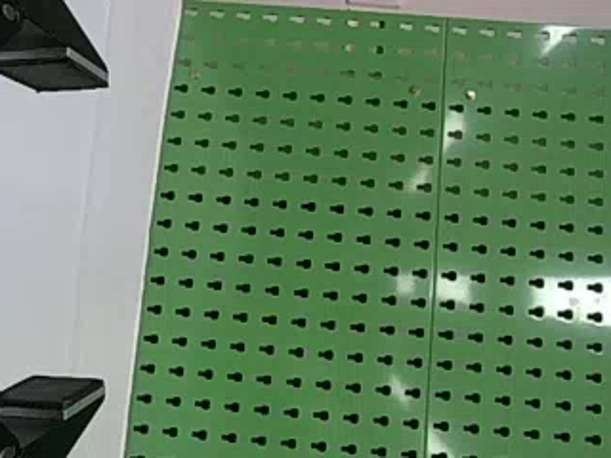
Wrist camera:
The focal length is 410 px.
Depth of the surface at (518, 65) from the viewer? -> ~0.763 m
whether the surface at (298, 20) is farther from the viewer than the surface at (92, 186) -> Yes
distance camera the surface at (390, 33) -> ~0.774 m
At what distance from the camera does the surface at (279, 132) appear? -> ~0.749 m
